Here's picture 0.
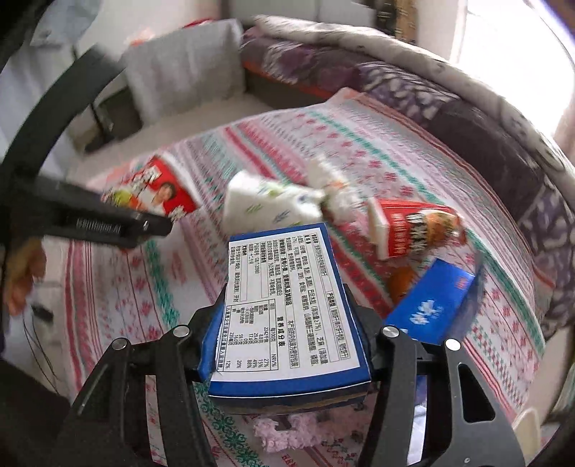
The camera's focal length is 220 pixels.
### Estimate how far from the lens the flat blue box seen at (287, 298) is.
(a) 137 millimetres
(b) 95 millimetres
b

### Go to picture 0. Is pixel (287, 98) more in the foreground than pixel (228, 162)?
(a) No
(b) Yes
a

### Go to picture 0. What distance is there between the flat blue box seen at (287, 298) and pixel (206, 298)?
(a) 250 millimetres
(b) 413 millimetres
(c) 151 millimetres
c

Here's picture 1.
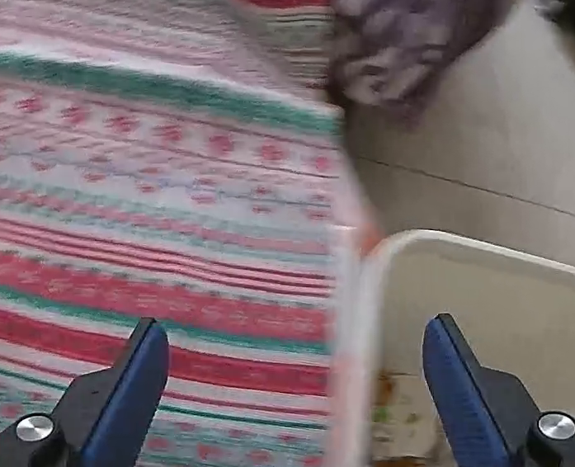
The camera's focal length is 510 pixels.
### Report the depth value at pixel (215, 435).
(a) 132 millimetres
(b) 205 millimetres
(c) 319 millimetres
b

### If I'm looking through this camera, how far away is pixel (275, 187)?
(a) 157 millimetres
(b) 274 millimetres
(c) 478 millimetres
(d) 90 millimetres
b

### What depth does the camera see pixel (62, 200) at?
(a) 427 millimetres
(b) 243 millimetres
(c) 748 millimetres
b

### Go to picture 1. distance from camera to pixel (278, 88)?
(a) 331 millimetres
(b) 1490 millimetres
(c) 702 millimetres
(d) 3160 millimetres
a

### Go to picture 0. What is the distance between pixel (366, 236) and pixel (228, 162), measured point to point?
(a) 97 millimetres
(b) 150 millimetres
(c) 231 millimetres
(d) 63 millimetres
c

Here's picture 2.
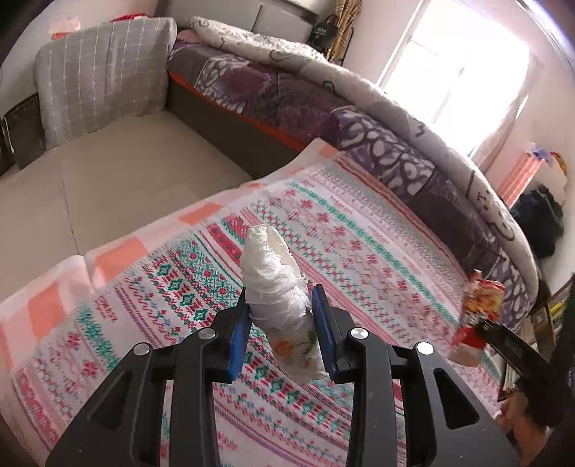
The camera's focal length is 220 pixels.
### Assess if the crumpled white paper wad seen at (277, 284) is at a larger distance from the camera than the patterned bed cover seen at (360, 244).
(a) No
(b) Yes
a

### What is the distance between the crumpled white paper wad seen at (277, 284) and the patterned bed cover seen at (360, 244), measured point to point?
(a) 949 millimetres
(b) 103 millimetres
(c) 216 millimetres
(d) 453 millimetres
c

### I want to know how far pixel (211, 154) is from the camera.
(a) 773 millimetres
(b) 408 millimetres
a

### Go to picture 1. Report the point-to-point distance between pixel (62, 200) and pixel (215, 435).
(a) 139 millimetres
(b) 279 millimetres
a

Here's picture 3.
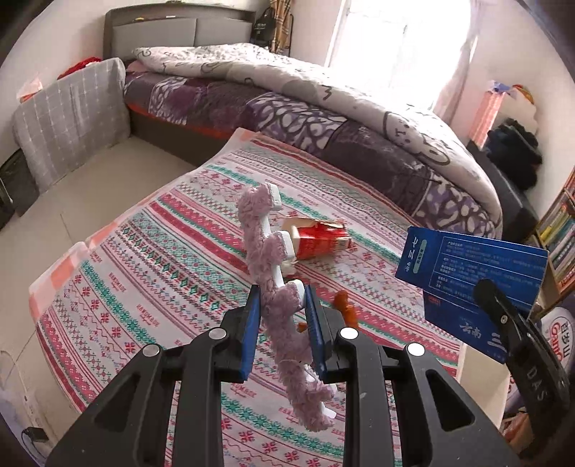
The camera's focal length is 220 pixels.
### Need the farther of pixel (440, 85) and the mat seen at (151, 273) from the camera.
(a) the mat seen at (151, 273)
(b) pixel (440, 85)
b

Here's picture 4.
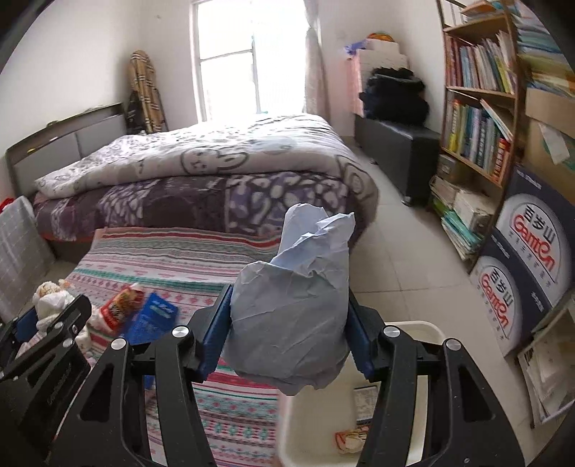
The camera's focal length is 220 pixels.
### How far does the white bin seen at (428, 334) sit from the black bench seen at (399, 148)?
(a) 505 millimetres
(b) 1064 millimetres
b

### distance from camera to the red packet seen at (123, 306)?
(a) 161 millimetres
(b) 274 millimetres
b

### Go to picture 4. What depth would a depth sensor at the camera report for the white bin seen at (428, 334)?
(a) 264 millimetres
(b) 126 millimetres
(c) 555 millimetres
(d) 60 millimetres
a

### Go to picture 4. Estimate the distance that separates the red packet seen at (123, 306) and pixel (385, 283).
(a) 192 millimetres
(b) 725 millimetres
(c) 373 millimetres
b

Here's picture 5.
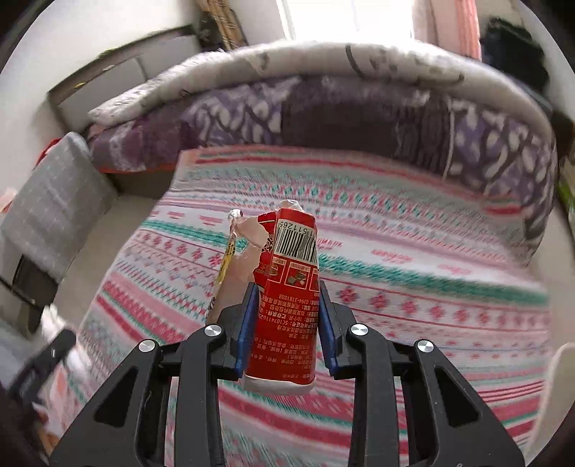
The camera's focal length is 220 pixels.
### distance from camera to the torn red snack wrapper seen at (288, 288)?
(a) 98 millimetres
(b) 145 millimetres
a

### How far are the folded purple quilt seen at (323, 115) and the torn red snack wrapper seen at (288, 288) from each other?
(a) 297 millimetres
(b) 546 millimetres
a

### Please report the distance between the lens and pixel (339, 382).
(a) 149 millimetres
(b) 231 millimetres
a

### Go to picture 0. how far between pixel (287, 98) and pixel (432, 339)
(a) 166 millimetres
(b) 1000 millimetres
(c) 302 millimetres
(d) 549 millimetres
b

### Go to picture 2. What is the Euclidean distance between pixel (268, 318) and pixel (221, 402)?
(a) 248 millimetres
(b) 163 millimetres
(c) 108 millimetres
c

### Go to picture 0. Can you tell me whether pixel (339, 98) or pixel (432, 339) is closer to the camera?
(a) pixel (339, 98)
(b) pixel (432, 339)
b

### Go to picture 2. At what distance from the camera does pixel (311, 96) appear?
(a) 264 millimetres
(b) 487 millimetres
b

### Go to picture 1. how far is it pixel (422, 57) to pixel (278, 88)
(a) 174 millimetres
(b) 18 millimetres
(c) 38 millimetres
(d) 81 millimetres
a

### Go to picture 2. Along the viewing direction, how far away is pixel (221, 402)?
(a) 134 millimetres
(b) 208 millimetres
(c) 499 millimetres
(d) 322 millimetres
a

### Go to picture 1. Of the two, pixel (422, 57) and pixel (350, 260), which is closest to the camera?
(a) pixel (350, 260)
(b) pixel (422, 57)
a

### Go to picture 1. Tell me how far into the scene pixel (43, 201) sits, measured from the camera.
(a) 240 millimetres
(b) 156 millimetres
a

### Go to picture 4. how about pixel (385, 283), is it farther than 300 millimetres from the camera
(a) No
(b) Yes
b

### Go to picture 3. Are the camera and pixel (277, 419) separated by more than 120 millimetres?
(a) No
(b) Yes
b

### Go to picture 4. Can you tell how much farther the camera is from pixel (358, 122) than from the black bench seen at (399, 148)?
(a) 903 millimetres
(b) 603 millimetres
a

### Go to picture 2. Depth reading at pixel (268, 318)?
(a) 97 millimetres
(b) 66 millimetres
a

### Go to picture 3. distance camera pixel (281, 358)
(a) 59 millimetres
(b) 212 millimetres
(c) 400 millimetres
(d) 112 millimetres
d

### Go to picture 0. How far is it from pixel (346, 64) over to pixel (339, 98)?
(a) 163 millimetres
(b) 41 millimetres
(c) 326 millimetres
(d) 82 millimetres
a

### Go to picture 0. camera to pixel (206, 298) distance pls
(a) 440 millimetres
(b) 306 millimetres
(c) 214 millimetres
c

